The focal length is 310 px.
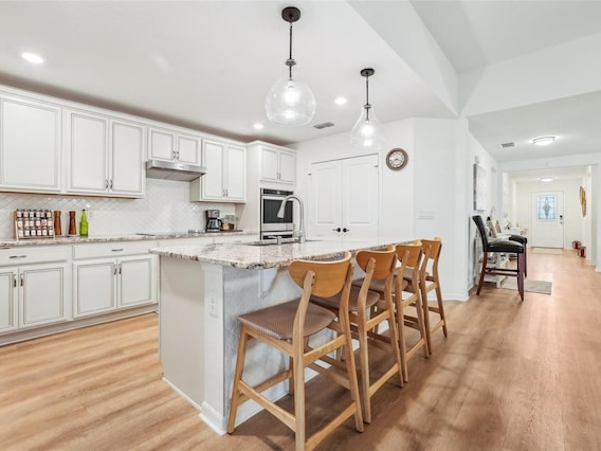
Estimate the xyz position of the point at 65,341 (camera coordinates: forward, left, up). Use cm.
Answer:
(269, 207, -102)

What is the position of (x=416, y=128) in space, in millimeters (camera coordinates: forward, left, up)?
(3923, -1484, 1240)

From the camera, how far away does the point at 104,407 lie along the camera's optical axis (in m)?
1.73

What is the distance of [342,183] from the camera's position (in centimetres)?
460

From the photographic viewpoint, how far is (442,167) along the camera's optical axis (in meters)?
3.94

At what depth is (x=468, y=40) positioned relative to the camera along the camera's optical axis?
10.4 feet

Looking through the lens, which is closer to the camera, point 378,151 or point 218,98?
point 218,98

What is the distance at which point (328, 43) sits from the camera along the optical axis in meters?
2.27

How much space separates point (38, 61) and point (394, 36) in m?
2.89

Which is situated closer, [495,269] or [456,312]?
[456,312]

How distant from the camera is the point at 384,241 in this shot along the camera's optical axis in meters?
2.43

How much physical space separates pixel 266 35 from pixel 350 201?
2.72 meters

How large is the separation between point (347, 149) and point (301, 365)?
3.76m

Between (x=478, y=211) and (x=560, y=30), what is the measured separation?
2546 mm

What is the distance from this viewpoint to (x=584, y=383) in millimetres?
1957

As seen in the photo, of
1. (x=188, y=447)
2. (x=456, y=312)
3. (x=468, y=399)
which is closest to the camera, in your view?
(x=188, y=447)

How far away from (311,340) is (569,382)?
1.68 m

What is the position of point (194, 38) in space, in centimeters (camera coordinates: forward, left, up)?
(223, 77, 136)

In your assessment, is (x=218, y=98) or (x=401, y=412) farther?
(x=218, y=98)

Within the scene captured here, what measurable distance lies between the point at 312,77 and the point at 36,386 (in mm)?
3099

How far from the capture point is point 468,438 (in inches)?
58.2

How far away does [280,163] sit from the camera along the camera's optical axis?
194 inches

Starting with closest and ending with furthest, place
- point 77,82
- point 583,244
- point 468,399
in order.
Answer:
point 468,399 → point 77,82 → point 583,244
